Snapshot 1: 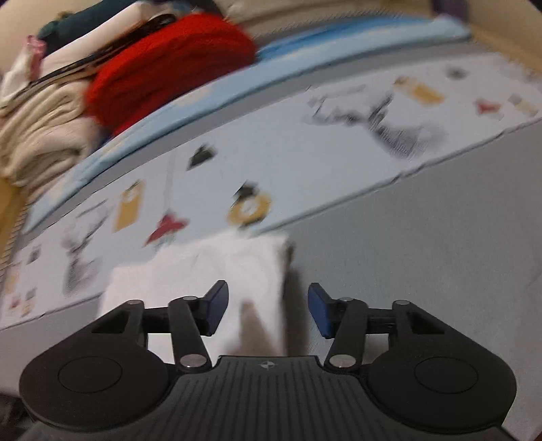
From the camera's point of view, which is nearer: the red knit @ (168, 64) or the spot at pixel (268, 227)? The spot at pixel (268, 227) is nearer.
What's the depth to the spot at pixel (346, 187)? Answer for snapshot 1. Its depth is about 12.2in.
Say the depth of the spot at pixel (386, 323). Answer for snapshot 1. It's 3.1in away.
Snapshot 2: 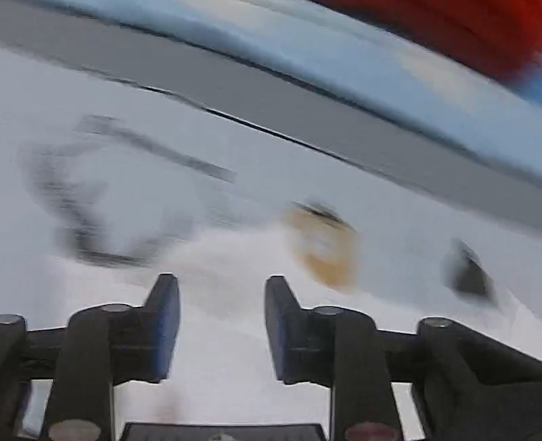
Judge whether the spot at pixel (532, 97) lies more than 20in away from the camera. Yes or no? Yes.
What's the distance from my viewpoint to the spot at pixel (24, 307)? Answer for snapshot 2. I'd estimate 11.9in.
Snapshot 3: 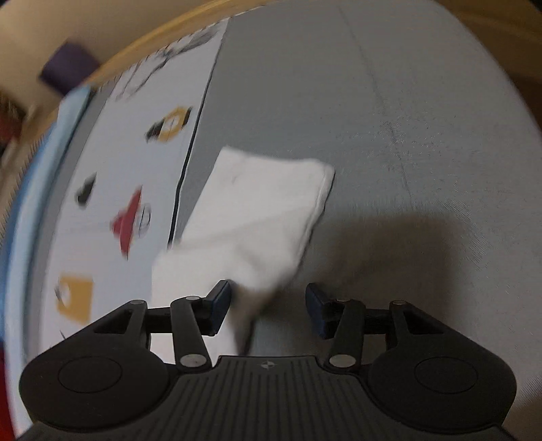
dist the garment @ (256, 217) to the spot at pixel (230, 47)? Roughly 12.8in in a straight line.
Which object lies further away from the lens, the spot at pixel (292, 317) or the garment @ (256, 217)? The garment @ (256, 217) is farther.
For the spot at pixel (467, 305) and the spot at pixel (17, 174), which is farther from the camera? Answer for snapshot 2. I'd go with the spot at pixel (467, 305).
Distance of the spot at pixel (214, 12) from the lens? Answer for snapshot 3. Depth: 15.6in.
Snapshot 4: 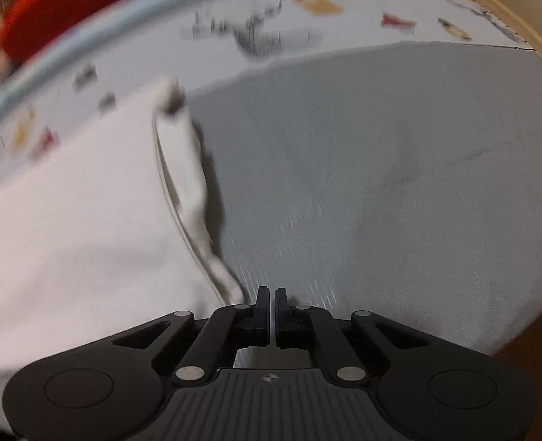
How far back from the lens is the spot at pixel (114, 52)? I'd say 16.2in.
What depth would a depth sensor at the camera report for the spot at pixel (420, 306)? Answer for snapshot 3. Depth: 5.0in.
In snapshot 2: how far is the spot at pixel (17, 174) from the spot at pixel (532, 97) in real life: I get 31.5in.
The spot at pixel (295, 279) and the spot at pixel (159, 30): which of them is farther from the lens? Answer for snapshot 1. That's the spot at pixel (159, 30).
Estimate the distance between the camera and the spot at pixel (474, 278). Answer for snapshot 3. I'd say 4.6in.
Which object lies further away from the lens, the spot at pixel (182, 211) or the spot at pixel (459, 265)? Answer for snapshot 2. The spot at pixel (459, 265) is deeper.
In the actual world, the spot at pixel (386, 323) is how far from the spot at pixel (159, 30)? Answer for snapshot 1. That's roughly 37.3in.
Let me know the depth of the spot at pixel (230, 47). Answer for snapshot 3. The depth is 13.2in.
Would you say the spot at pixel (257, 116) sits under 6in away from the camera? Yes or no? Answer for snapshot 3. No.
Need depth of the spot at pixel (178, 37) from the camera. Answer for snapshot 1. About 21.5in from the camera.
